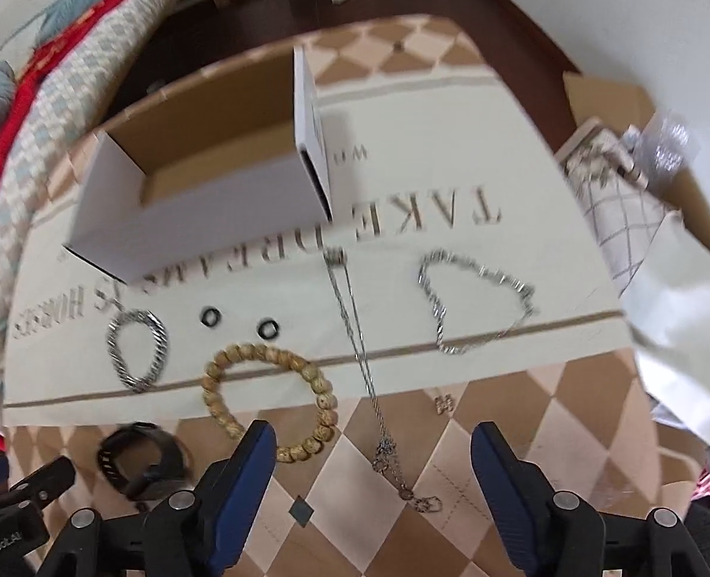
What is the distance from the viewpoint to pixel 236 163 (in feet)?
0.91

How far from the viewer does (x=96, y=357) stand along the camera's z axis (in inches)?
9.30

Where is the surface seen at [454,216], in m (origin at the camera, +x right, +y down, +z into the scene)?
(0.063, -0.048, 0.228)

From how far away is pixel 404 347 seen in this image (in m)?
0.20

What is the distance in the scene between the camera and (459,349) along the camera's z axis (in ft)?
0.64

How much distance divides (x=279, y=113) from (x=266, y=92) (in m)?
0.03

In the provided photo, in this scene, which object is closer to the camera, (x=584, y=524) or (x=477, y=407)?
(x=584, y=524)

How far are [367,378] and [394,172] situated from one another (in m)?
0.14

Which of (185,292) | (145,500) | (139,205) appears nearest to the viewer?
(145,500)

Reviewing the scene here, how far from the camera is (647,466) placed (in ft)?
0.48

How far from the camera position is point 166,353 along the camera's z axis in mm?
225

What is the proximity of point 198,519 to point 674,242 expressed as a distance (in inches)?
27.45

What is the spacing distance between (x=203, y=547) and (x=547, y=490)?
0.08m

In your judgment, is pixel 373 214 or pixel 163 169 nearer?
pixel 373 214

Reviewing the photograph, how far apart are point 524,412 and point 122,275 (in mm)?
294

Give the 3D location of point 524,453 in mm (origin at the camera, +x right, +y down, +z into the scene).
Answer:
(92, 88, 168)

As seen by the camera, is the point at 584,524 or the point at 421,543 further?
the point at 421,543

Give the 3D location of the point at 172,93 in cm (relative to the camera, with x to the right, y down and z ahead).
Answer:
(-14.4, -15.9, 23.4)

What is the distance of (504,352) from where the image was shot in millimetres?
191

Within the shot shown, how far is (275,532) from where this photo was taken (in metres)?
0.17

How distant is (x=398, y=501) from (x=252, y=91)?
0.30 m

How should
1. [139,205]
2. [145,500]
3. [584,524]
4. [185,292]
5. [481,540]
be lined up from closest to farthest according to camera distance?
[584,524], [481,540], [145,500], [185,292], [139,205]

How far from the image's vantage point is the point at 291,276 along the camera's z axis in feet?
0.75
